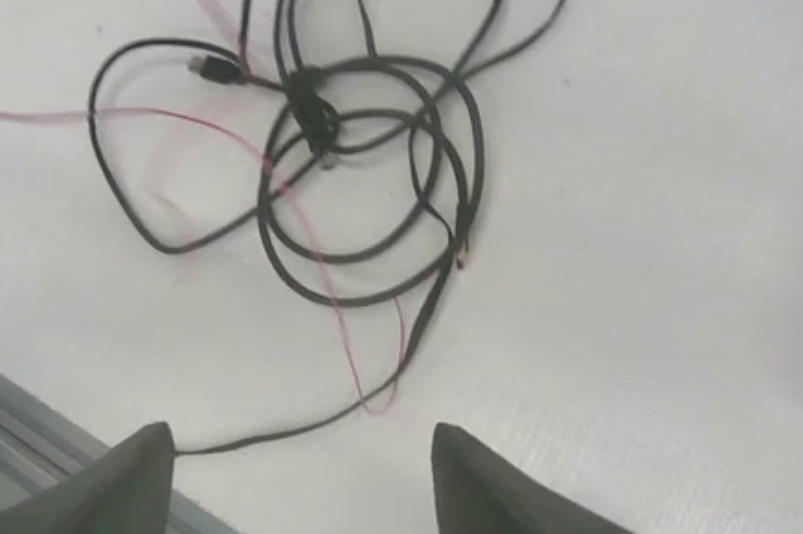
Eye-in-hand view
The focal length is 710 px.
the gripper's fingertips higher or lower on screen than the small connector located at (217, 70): lower
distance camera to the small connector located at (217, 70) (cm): 51
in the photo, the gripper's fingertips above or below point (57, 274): below
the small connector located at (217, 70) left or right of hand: left
